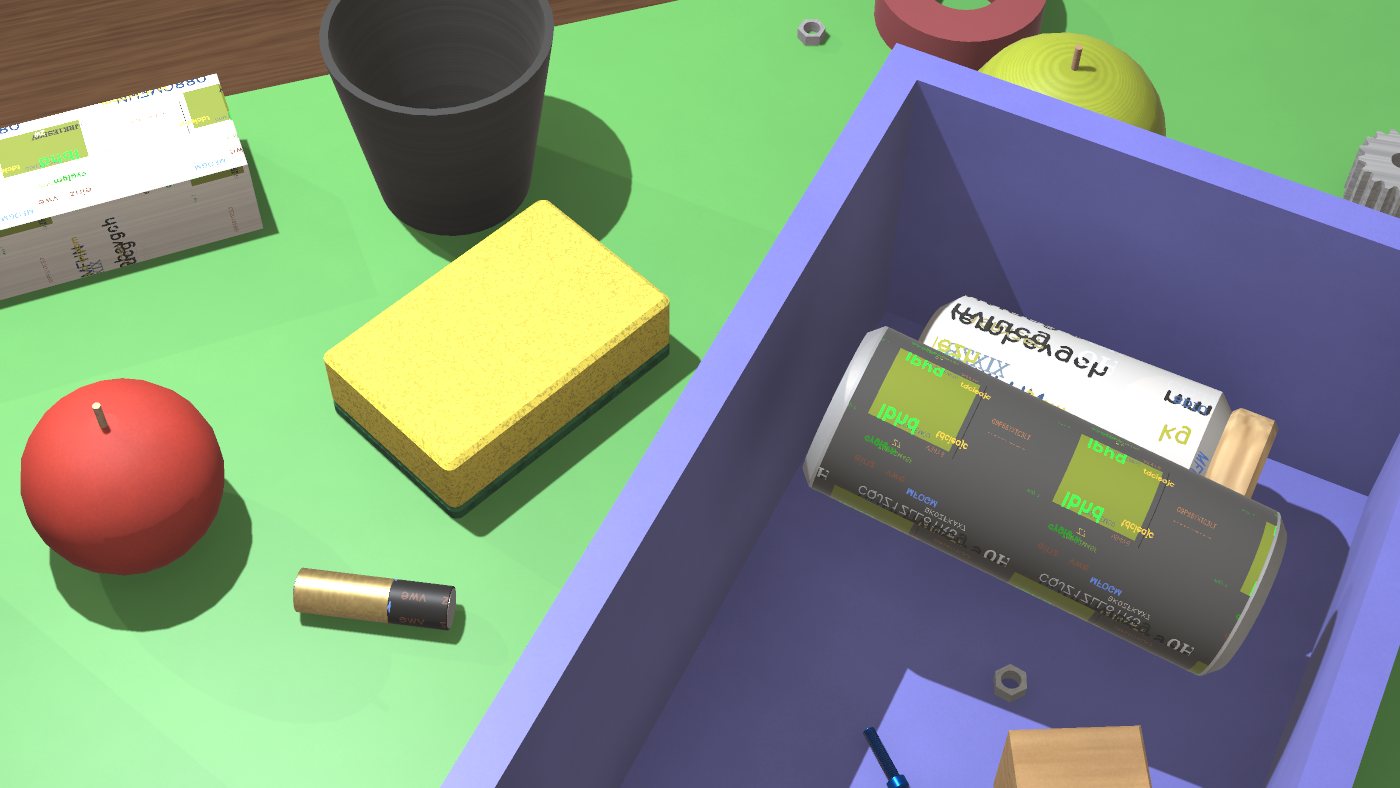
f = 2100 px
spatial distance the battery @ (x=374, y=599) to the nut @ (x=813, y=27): 307 mm.
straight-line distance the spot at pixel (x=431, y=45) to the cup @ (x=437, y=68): 11 mm.
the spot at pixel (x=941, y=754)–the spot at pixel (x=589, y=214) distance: 248 mm.
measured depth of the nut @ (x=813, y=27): 832 mm.
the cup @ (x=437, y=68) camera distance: 780 mm.
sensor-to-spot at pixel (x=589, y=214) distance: 776 mm.
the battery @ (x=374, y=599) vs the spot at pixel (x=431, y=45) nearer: The battery @ (x=374, y=599).
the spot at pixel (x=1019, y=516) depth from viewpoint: 593 mm.
